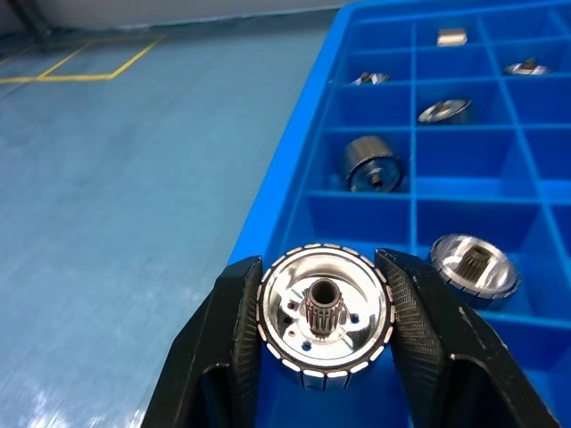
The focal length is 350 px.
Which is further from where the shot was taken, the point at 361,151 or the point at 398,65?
the point at 398,65

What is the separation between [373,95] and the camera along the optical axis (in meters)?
0.236

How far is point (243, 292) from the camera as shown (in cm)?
8.1

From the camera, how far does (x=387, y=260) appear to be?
0.314 feet

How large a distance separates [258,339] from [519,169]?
0.158 metres

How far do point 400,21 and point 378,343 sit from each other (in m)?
0.279

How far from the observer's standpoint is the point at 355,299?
3.60 inches

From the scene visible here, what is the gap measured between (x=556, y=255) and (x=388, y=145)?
9.7cm

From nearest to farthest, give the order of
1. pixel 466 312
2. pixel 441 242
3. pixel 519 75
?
pixel 466 312 → pixel 441 242 → pixel 519 75

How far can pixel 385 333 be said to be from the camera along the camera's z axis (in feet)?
0.271

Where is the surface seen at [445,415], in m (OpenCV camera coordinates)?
(0.030, 0.039, 0.067)

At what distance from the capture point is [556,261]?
0.133 meters

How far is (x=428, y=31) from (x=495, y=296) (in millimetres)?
230

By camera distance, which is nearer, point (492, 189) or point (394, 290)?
point (394, 290)

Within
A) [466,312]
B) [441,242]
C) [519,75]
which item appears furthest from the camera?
[519,75]

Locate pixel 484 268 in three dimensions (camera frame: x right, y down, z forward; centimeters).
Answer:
(8.1, 2.2, 14.3)

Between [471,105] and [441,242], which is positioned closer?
[441,242]

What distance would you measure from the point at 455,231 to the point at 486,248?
2.1 centimetres

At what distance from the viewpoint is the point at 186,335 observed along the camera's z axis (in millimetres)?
69

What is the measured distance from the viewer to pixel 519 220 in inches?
6.12

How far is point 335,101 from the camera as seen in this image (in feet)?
0.759

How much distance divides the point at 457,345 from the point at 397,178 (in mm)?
143

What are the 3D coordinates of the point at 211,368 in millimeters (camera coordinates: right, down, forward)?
(-14, 28, 63)
